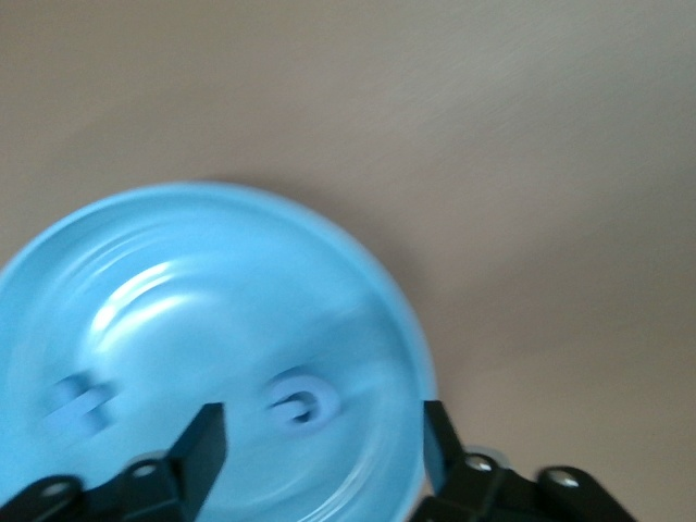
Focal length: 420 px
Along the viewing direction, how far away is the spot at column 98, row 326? About 0.190 m.
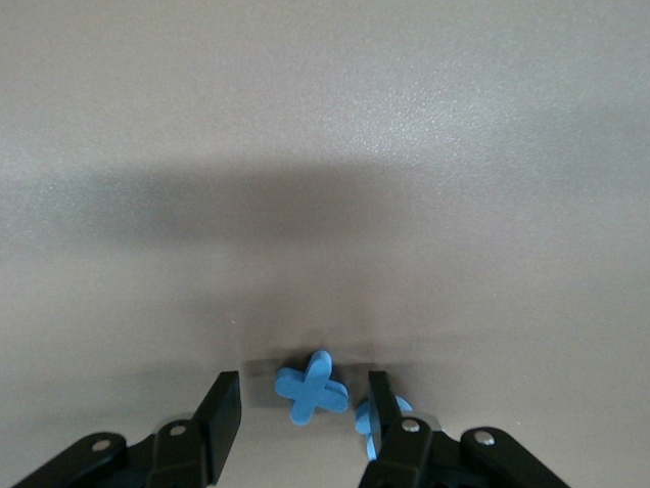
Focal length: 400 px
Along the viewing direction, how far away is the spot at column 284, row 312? About 0.156 m.
